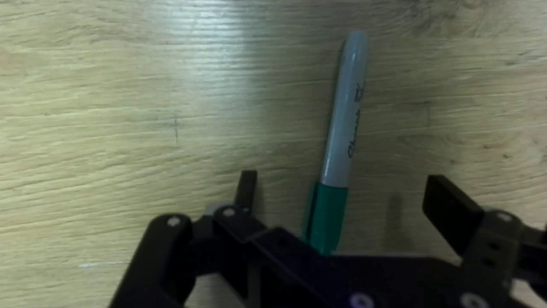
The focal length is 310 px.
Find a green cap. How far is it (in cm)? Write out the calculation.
Position in the image: (331, 212)
Edges: (308, 215), (342, 222)
Apparent size = √((342 - 308)² + (222 - 215)²) = 35 px
True size ≈ 2.0 cm
Distance from the camera = focal length × true size / apparent size = 310 × 2.0 / 35 = 17.7 cm
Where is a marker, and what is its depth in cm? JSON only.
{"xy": [348, 116], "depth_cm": 17.7}
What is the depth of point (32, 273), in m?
0.19
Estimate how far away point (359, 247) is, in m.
0.20
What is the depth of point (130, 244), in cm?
19.1
